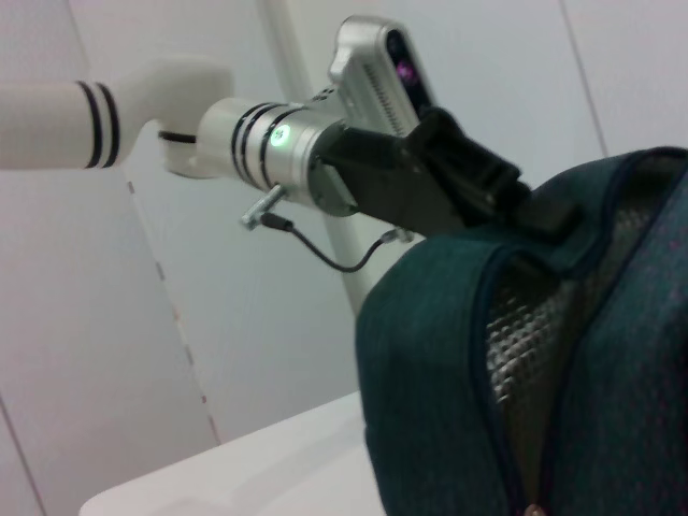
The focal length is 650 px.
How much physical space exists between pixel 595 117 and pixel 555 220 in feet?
1.312

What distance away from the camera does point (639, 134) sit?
587mm

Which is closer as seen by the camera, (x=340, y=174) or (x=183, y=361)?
(x=340, y=174)

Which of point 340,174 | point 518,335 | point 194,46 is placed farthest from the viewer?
point 194,46

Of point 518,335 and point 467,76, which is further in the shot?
point 467,76

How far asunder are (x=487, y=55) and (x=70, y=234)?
33.44 inches

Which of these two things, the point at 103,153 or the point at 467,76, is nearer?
the point at 103,153

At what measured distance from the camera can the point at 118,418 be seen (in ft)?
4.227

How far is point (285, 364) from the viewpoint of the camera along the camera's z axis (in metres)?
1.289

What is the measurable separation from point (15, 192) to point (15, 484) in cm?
55.3

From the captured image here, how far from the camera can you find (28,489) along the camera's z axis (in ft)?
4.132

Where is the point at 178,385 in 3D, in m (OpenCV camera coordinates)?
(-0.342, 0.249, 1.297)

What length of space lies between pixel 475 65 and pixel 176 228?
697 millimetres

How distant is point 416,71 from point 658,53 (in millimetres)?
257

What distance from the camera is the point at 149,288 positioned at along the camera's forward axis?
1.253 meters

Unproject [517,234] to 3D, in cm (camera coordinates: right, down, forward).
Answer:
(7.3, -1.1, 28.6)

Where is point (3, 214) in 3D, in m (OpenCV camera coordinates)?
(-0.626, -0.082, 1.185)

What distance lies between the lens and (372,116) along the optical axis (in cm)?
42.7

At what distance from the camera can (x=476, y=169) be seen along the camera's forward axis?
0.305m

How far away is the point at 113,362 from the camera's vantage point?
126.9cm

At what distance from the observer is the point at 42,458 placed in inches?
49.55

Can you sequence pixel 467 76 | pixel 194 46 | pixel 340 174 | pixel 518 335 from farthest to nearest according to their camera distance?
1. pixel 194 46
2. pixel 467 76
3. pixel 340 174
4. pixel 518 335

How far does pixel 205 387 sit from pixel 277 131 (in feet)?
3.204
